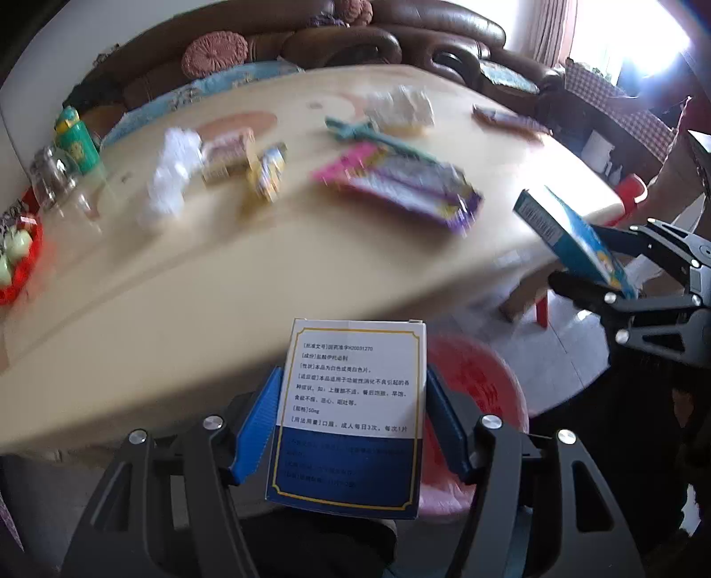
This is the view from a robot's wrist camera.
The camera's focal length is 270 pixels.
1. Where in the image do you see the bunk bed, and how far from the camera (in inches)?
Not in the image
2. Work out how far the point at (x=162, y=132) is from the white-and-navy medicine box @ (x=350, y=413). In inches, please.
Approx. 26.0 inches
3. Find the depth of the point at (x=502, y=411). In inches, please.
Approx. 14.0 inches
4. Find a pink-and-purple wrapper. Give the pixel, then the depth in inches.
(x=400, y=184), 9.8 inches
5. need distance the point at (x=577, y=237) to the point at (x=377, y=229)
In inches, please.
Approx. 6.1 inches
6. Which is nearest the camera out of the pink bin and the point at (x=162, y=339)?
The point at (x=162, y=339)
